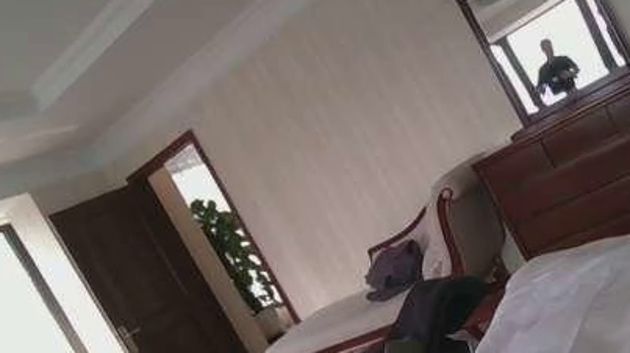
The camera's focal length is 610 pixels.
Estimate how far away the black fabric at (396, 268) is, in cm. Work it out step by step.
Real size ≈ 37.1 cm
Endpoints: (368, 283), (421, 256)
Apparent size = √((421 − 368)² + (283 − 256)²) = 59 px
Depth = focal length × real size / apparent size = 610 × 37.1 / 59 = 383.6 cm
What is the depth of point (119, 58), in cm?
377.5
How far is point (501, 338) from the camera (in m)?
1.374
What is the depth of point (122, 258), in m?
4.872
